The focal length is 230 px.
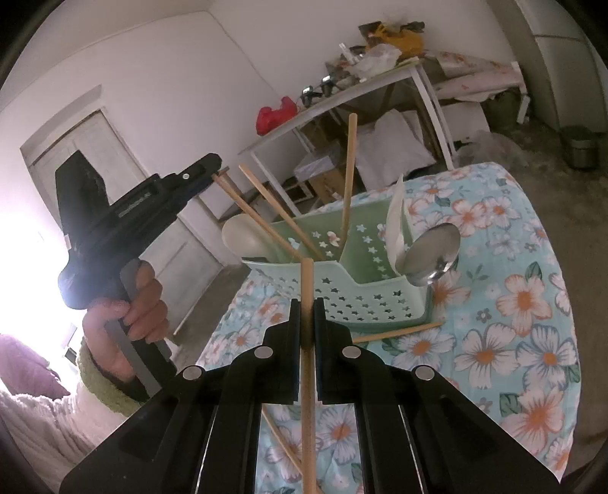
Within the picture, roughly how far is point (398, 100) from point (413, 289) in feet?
6.449

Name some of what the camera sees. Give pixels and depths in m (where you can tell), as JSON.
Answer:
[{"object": "slanting chopstick", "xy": [265, 224]}, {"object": "light blue floral cloth", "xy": [532, 342]}, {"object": "white spoon", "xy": [243, 237], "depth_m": 0.261}, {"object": "shiny metal spoon", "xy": [433, 256], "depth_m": 0.130}, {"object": "single light wooden chopstick", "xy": [307, 288], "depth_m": 0.117}]

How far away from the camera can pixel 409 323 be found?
0.753 ft

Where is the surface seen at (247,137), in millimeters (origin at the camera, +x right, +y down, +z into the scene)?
(-615, -1101, 2033)

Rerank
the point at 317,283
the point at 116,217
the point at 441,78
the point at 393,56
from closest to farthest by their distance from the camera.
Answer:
the point at 116,217, the point at 317,283, the point at 393,56, the point at 441,78

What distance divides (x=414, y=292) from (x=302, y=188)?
1985 mm

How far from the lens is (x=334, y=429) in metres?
0.189

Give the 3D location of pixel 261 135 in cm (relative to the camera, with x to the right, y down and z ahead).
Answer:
(-33.1, -76.3, 139.7)

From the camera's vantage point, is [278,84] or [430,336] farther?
[278,84]

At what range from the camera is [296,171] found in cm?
153.5

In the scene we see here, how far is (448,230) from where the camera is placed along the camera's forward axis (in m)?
0.129

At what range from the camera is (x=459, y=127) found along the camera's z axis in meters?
1.269

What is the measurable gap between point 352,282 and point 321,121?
2.026m

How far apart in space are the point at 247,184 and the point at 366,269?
6.379 feet

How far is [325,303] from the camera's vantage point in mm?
246

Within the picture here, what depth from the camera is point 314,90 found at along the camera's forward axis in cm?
143.8

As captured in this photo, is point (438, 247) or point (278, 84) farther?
point (278, 84)

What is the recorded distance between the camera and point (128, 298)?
0.473 feet
